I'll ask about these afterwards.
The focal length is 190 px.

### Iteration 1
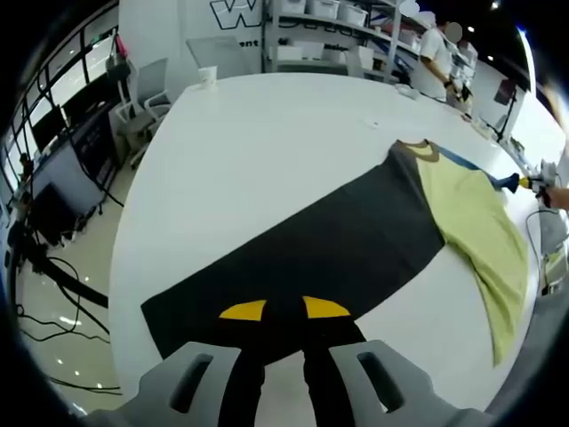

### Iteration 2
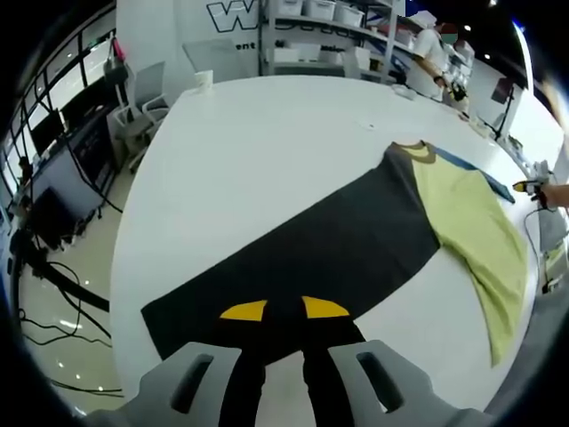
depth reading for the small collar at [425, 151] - 319mm
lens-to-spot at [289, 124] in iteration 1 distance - 326mm
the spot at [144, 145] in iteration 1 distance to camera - 1489mm
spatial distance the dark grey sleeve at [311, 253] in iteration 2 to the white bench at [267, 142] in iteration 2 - 205mm
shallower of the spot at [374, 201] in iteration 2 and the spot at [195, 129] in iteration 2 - the spot at [374, 201] in iteration 2
